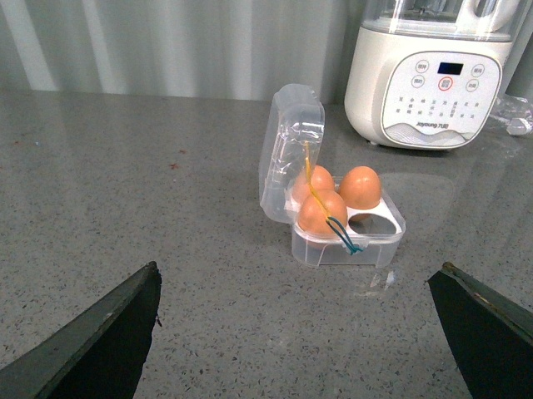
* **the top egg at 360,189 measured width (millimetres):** 39
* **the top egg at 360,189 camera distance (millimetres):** 311
